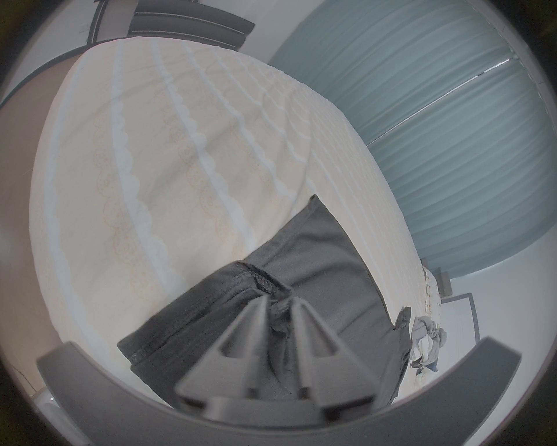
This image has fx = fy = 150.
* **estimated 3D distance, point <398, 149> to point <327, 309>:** 156 cm.
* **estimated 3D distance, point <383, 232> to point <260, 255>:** 44 cm.
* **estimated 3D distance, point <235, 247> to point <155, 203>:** 8 cm.
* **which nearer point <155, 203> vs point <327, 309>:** Point <155, 203>.
